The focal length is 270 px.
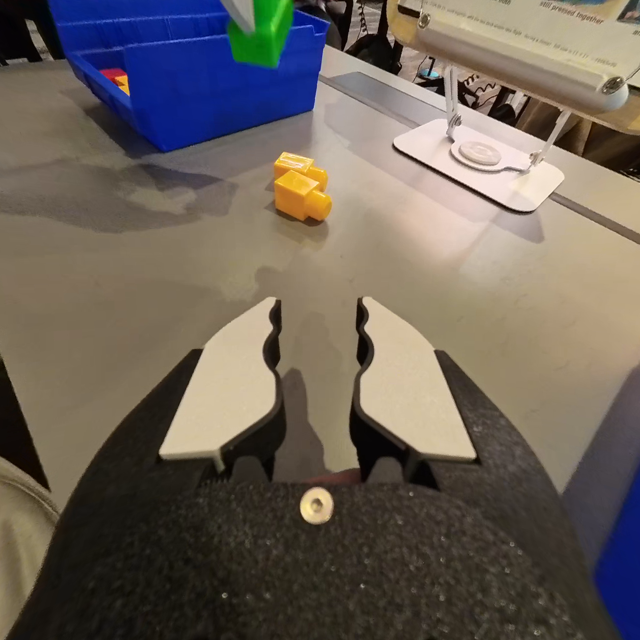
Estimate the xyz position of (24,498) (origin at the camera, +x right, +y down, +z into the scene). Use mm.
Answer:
(-267, 161, 243)

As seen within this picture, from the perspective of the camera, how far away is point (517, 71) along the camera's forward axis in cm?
25.8

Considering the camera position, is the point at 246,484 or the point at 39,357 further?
the point at 39,357

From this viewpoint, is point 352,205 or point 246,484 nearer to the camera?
point 246,484

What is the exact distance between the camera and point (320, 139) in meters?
0.41

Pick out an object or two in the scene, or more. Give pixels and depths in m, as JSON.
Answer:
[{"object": "grey table", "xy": [450, 294], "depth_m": 0.260}, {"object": "blue bin", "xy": [193, 80], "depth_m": 0.310}]

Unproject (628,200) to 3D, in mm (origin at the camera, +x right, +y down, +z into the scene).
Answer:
(443, -171, 385)

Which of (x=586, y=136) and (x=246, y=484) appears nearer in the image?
(x=246, y=484)

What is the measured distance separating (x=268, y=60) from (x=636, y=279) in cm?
42.0

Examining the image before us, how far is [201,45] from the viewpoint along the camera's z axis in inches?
11.45

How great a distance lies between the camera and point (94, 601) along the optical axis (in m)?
0.04

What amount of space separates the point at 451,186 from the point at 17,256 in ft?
1.58

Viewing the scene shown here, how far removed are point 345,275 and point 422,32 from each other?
284mm

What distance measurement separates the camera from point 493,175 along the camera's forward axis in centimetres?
38.4

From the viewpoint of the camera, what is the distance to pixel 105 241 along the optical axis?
0.843ft

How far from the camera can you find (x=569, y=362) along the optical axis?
22.9cm

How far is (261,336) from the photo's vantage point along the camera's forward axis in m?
0.10

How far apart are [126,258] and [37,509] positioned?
0.24 m
